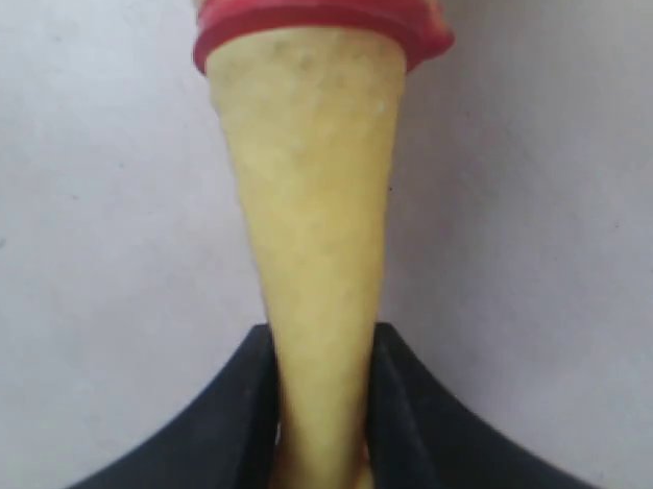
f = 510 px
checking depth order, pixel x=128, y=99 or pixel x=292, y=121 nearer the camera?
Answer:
pixel x=292, y=121
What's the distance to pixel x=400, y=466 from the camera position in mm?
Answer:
65
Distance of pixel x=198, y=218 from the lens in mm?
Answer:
178
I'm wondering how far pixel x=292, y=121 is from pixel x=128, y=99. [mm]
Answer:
120
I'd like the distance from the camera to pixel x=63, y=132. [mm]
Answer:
178
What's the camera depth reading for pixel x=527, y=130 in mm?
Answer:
179
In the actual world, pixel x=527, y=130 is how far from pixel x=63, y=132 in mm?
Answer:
161
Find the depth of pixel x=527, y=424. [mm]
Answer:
176
